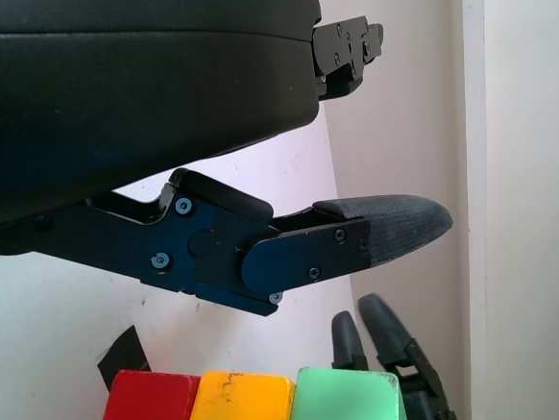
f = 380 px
The image puts the spot at (85, 339) at a depth of 160 mm.
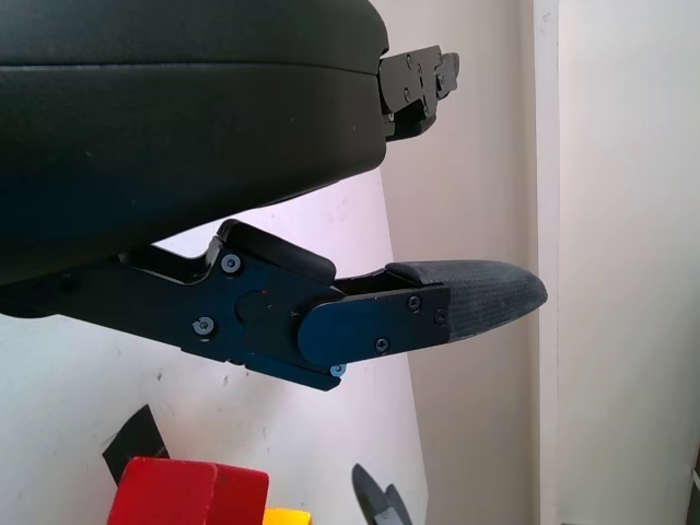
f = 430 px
The image puts the spot at (84, 415) at a depth of 148 mm.
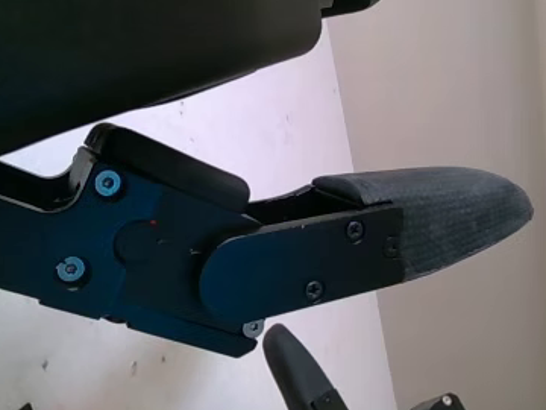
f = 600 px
The image puts the spot at (9, 319) at a depth of 173 mm.
